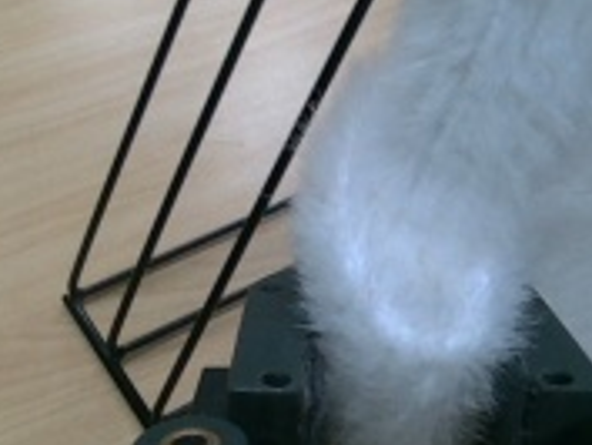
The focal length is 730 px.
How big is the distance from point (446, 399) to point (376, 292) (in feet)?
0.049

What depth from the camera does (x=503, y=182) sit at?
3.38 inches

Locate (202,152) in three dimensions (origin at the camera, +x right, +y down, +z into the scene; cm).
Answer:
(-4.0, -3.0, 32.0)

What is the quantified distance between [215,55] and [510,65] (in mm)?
308

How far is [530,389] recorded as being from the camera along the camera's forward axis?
0.243 feet

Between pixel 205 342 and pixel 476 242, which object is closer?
pixel 476 242

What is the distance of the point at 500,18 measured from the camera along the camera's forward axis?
7.9 cm

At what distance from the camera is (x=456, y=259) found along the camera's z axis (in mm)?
85

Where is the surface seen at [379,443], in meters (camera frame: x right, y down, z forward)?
(0.010, 0.027, 0.085)

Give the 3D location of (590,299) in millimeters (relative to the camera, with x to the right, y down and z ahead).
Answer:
(43, 11, 105)

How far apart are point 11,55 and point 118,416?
21.3 cm

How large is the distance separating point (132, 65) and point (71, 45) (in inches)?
1.37

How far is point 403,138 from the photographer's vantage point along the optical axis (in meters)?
0.083

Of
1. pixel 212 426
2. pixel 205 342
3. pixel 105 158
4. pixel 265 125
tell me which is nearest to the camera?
pixel 212 426

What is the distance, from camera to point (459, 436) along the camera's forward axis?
8.5 cm

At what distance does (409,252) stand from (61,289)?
0.665ft

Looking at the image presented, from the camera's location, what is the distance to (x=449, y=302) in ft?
0.274

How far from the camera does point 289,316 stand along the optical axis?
9.0 centimetres

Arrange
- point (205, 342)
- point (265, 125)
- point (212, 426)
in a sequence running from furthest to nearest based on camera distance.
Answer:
point (265, 125) → point (205, 342) → point (212, 426)

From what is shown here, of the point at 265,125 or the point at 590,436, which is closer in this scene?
the point at 590,436

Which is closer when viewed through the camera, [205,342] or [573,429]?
[573,429]

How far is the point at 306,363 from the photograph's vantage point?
8.2cm

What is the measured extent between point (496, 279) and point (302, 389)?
1.12 inches
